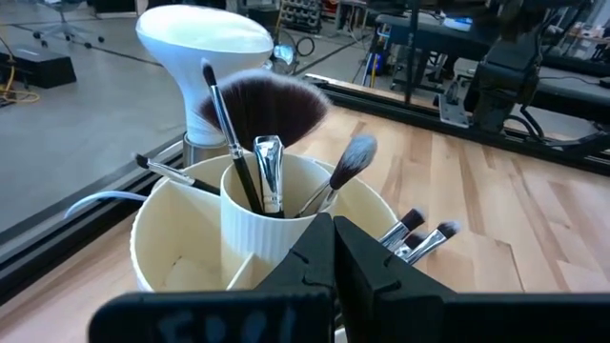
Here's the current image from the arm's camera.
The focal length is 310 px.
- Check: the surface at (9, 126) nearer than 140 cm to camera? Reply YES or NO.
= NO.
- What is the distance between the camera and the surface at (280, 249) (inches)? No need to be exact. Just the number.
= 6
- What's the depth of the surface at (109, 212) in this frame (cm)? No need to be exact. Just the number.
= 26
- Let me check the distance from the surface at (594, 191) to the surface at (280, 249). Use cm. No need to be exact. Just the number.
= 53
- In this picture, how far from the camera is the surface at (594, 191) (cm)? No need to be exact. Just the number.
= 45
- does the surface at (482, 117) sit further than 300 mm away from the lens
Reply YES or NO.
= YES.
